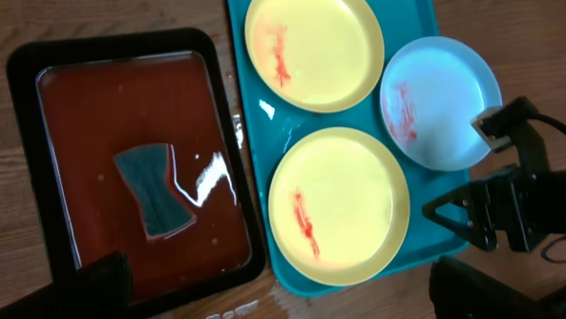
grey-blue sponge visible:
Yes
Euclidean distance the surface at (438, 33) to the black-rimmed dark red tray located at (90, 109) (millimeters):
467
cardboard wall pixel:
Not found
